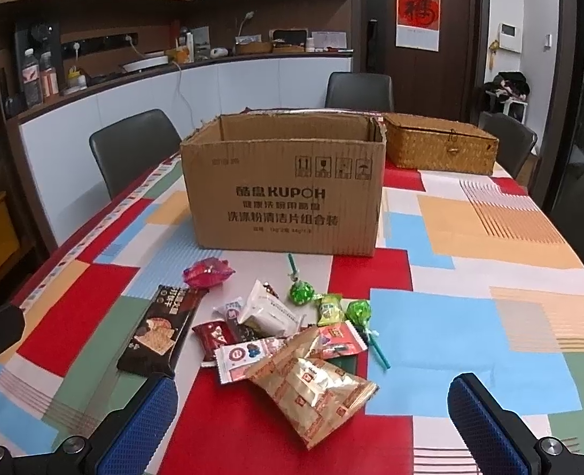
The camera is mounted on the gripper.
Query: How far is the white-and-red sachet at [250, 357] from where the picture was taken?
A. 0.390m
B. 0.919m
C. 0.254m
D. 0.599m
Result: C.
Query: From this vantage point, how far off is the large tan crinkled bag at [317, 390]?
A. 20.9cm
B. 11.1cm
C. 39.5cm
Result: A.
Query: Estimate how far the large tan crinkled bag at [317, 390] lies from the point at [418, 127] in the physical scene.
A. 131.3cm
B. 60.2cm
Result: B.
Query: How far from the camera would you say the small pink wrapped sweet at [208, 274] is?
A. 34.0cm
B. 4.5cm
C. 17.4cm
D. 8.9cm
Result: A.
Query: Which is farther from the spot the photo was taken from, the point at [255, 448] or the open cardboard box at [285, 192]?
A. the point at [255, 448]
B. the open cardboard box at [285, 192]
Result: B.
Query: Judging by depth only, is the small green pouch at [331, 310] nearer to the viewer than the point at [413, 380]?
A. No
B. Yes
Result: A.
